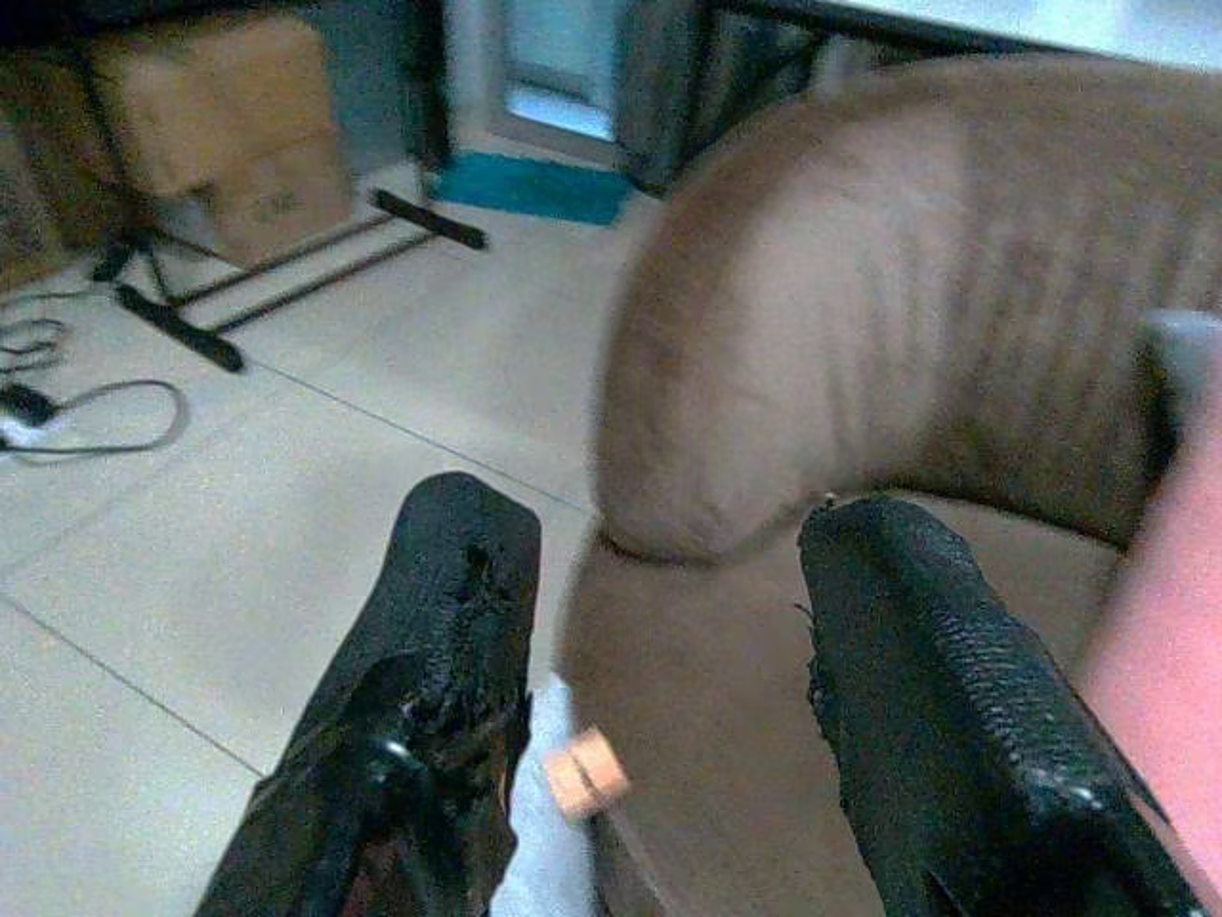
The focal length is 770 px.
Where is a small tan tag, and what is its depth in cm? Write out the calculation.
Pixel: (587, 772)
Endpoints: (567, 744), (603, 809)
Size in pixels = sqrt((603 - 567)^2 + (809 - 744)^2) = 74 px
Actual size: about 5.0 cm
Depth = focal length * actual size / size in pixels = 770 * 5.0 / 74 = 52.0 cm
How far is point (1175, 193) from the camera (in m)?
0.611
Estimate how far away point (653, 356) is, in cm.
54.2
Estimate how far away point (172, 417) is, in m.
1.277
